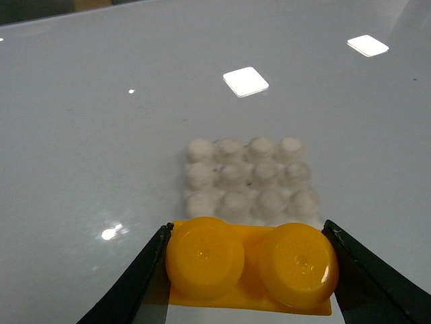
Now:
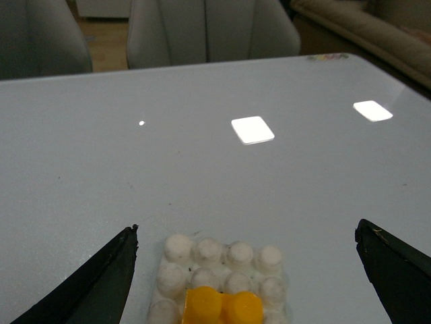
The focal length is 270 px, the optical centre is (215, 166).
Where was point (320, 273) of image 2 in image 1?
[338, 160]
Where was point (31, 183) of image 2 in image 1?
[43, 120]
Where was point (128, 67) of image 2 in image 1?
[112, 2]
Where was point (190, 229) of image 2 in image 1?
[208, 138]
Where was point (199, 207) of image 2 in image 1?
[212, 119]
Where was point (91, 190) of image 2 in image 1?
[103, 119]
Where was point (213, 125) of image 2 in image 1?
[212, 47]
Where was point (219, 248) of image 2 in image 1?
[240, 145]
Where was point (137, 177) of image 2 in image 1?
[146, 102]
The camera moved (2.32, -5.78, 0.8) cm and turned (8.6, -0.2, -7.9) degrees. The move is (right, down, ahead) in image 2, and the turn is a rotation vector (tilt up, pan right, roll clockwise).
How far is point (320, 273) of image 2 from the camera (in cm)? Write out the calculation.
In image 1: (338, 160)
Lens distortion: small
Corrected for the turn = (338, 160) rotated by (-8.6, 0.2, 7.9) degrees = (338, 218)
Parallax in y = 218 - 273 = -55 px
Pixels from centre = 218 - 166 = 52 px
Depth = (focal length * move down - pixels from centre * move ahead) / parallax = (270 * (-5.78) - 52 * 0.8) / (-55) = (-1560.6 - 41.6) / (-55) = -1602.2 / (-55) = 29.1 cm
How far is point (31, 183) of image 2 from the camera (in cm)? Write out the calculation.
In image 1: (43, 120)
Lens distortion: small
Corrected for the turn = (43, 120) rotated by (-8.6, 0.2, 7.9) degrees = (53, 138)
Parallax in y = 138 - 183 = -45 px
Pixels from centre = 138 - 166 = -28 px
Depth = (focal length * move down - pixels from centre * move ahead) / parallax = (270 * (-5.78) - (-28) * 0.8) / (-45) = (-1560.6 - (-22.4)) / (-45) = -1538.2 / (-45) = 34.2 cm
